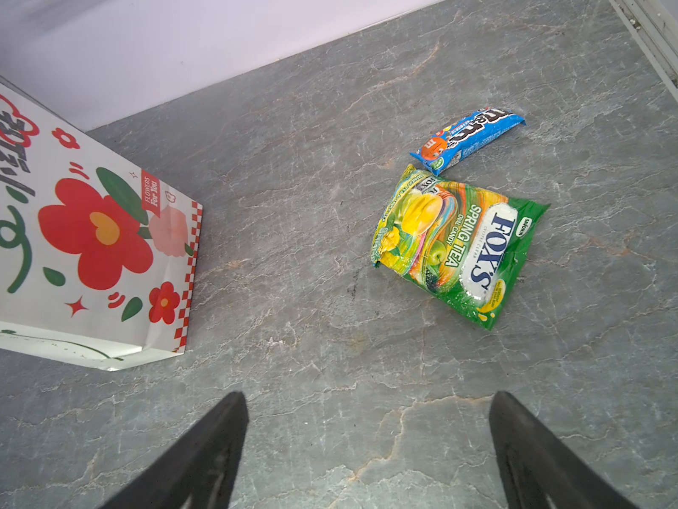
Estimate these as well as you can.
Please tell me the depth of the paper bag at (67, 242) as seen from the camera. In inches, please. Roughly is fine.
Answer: The camera is 11 inches from the paper bag at (67, 242).
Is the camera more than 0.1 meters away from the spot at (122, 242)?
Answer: yes
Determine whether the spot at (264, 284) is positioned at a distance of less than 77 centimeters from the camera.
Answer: yes
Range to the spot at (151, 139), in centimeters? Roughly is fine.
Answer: Its depth is about 63 centimeters.
